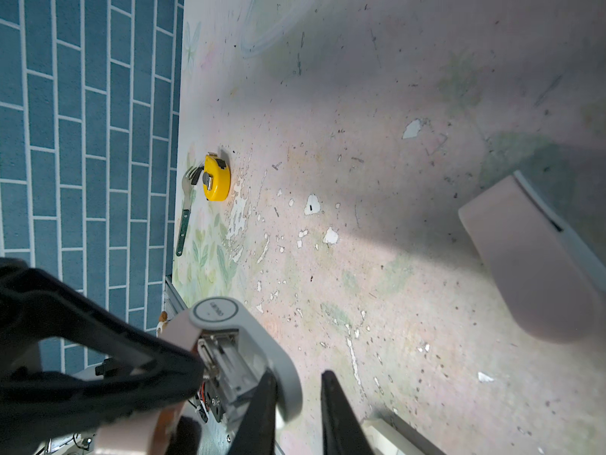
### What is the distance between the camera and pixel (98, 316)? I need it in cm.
7.8 centimetres

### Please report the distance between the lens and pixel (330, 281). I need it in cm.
21.8 centimetres

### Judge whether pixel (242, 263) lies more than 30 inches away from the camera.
no

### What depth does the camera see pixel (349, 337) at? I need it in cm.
20.1 centimetres

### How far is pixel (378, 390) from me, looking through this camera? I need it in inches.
7.1 inches

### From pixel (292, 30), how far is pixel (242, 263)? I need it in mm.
253 millimetres

